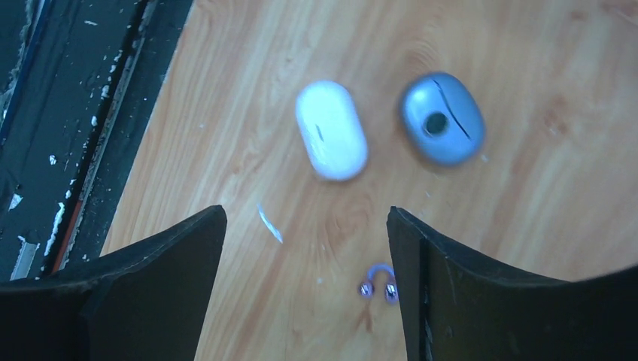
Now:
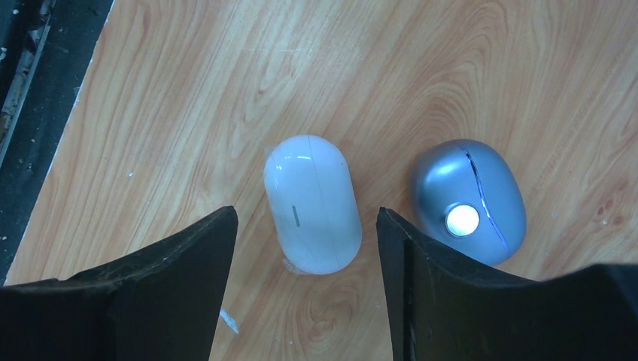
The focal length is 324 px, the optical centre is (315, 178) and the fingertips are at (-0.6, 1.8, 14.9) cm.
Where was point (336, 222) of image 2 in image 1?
[348, 139]
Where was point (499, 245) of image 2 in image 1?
[468, 144]
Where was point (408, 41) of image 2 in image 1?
[386, 17]
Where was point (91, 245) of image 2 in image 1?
[174, 180]
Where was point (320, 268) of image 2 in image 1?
[340, 173]
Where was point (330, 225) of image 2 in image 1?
[344, 140]
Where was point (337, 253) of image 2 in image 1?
[351, 161]
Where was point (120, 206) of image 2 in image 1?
[194, 149]
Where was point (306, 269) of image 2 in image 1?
[330, 175]
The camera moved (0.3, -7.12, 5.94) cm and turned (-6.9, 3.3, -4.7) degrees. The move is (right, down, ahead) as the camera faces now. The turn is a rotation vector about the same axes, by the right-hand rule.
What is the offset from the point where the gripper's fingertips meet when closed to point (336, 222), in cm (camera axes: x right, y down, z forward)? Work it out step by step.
Same point in image 1: (348, 139)
Lens distortion: small
With the camera's turn undone = (348, 139) rotated by (6.9, -3.3, 4.7) degrees = (334, 101)
Disparity in y = 101 - 222 = -121 px
Pixels from centre = 101 - 178 = -77 px
Depth = (focal length × move down - pixels from centre × move ahead) / disparity = (324 × (-7.12) - (-77) × 5.94) / (-121) = (-2306.88 - (-457.38)) / (-121) = -1849.5 / (-121) = 15.3 cm
Right of the camera = (x - centre x) × depth / focal length = (336 - 315) × 15.3 / 324 = 1.0 cm
Down from the camera = (y - centre y) × depth / focal length = (222 - 178) × 15.3 / 324 = 2.1 cm
Offset = (right, down, depth) - fingertips = (1.0, 2.1, 15.3) - (-0.6, 1.8, 14.9) = (1.6, 0.3, 0.4) cm
Would closing now pinch that exact spot? yes
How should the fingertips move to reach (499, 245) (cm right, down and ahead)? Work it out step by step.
Same point in image 1: (468, 144)
Lens distortion: small
With the camera's turn undone = (468, 144) rotated by (6.9, -3.3, 4.7) degrees = (452, 117)
Disparity in y = 117 - 245 = -128 px
Pixels from centre = 117 - 178 = -61 px
Depth = (focal length × move down - pixels from centre × move ahead) / disparity = (324 × (-7.12) - (-61) × 5.94) / (-128) = (-2306.88 - (-362.34)) / (-128) = -1944.54 / (-128) = 15.2 cm
Right of the camera = (x - centre x) × depth / focal length = (499 - 315) × 15.2 / 324 = 8.6 cm
Down from the camera = (y - centre y) × depth / focal length = (245 - 178) × 15.2 / 324 = 3.1 cm
Offset = (right, down, depth) - fingertips = (8.6, 3.1, 15.2) - (-0.6, 1.8, 14.9) = (9.2, 1.3, 0.3) cm
Would closing now pinch that exact spot? no
